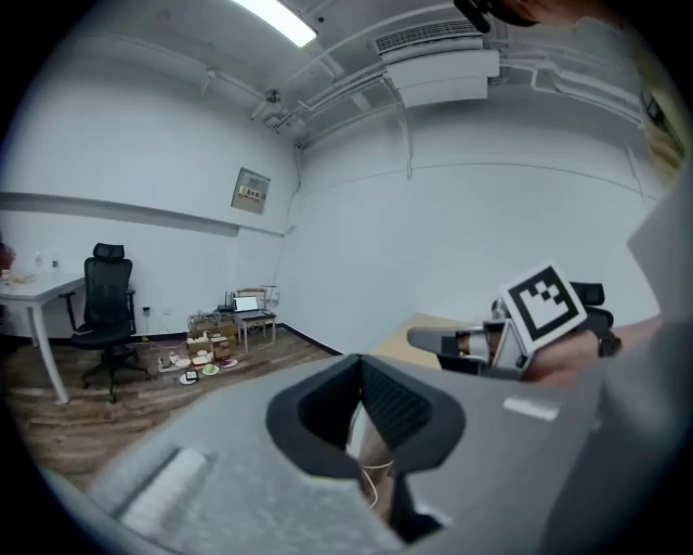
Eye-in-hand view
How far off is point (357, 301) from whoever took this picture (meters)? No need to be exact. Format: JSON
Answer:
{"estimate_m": 1.70}
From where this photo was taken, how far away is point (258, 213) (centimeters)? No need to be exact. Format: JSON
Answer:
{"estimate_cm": 206}
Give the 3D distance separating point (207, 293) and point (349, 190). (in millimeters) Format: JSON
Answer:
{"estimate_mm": 2187}
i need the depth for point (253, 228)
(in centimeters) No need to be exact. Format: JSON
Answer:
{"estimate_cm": 206}
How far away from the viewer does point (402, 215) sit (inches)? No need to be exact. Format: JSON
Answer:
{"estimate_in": 58}
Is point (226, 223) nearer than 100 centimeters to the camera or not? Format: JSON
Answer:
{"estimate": false}
